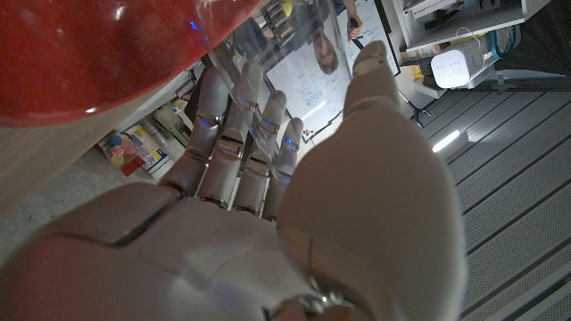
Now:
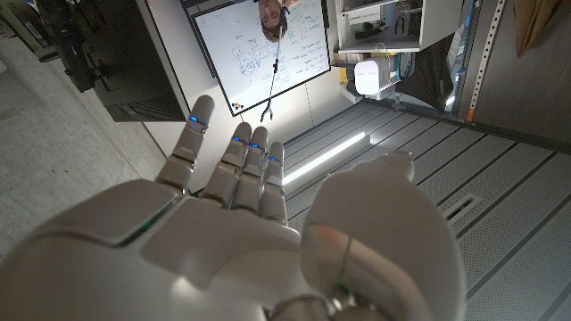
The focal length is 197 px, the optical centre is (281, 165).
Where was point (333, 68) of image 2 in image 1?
[402, 68]
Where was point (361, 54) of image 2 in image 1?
[437, 46]
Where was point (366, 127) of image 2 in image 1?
[459, 121]
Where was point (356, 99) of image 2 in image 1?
[438, 93]
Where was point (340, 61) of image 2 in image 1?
[410, 58]
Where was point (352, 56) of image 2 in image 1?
[425, 50]
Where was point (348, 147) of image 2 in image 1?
[439, 151]
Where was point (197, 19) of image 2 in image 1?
[268, 73]
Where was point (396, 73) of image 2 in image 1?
[492, 52]
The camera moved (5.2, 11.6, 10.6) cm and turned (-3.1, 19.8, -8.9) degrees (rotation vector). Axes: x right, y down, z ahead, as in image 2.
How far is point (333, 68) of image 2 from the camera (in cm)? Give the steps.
In image 1: (402, 68)
Lens distortion: small, but non-square pixels can throw off triangulation
Estimated depth ≈ 239.9 cm
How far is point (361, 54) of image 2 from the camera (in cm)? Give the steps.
In image 1: (437, 46)
Lens distortion: small, but non-square pixels can throw off triangulation
Estimated depth ≈ 197.3 cm
